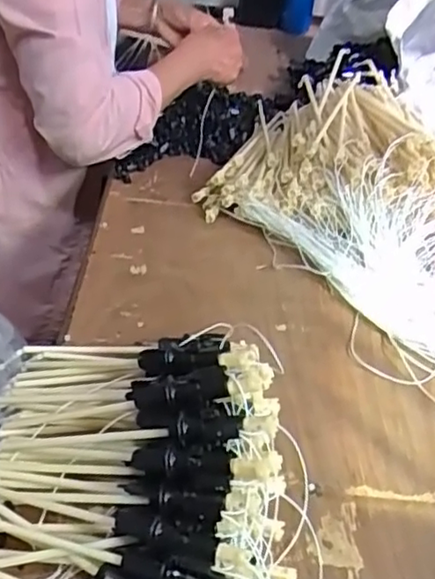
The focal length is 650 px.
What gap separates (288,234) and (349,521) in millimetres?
354

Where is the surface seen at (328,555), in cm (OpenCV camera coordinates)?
(8.0, 19.0, 44.7)

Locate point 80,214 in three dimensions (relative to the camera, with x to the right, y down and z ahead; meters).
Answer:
(-0.188, -0.102, 0.893)

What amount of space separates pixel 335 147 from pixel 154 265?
0.25 meters

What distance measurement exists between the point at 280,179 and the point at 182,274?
0.587 ft

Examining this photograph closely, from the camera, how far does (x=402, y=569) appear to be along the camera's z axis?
1.472 ft

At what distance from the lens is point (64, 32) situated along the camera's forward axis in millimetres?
705

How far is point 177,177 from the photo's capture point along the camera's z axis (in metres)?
0.85

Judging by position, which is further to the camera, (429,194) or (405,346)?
(429,194)

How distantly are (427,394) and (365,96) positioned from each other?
18.01 inches

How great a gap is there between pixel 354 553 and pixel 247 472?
137 mm

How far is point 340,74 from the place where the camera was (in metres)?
0.94

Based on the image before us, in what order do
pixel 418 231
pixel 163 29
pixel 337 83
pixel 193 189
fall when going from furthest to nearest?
pixel 163 29
pixel 337 83
pixel 193 189
pixel 418 231

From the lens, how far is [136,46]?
1174 mm

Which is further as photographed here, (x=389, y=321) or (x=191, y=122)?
(x=191, y=122)

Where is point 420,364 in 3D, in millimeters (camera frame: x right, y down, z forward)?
(192, 72, 617)

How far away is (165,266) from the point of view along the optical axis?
698 millimetres

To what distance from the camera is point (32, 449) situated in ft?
1.47

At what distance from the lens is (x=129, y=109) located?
2.487 feet

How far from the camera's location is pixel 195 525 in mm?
369

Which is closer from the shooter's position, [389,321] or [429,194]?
[389,321]

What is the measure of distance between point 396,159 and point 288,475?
0.42 meters

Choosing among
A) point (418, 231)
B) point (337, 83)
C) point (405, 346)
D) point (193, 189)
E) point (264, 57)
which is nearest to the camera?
point (405, 346)
